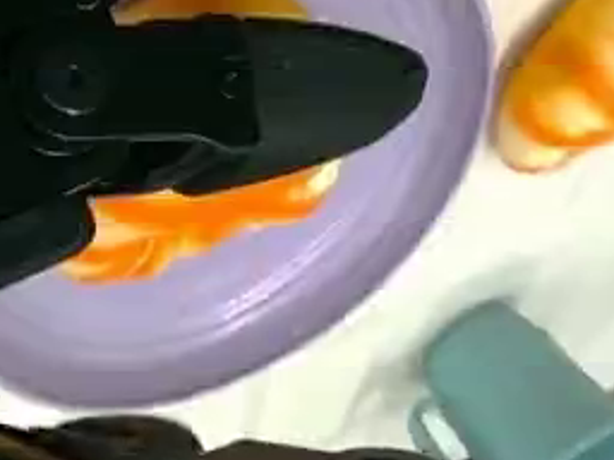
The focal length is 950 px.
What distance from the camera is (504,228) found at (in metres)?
0.458

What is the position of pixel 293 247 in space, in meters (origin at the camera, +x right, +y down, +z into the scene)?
(-0.005, 0.007, 0.364)

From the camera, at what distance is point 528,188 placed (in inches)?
17.49

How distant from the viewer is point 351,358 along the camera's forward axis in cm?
45.9

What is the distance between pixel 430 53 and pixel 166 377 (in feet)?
0.493

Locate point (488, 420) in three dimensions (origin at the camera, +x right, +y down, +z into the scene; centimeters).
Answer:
(8.9, 9.5, 46.4)

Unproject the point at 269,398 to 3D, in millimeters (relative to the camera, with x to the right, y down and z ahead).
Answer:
(-18, 81, 443)

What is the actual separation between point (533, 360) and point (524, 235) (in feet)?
0.207

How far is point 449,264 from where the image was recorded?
45.1 cm

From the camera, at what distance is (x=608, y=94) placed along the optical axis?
14.20 inches

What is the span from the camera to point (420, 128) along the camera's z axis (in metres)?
0.348

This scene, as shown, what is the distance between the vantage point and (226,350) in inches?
14.30

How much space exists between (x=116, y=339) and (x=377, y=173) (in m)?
0.115

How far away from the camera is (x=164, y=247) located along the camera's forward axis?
0.285m

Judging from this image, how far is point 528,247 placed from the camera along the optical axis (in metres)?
0.485
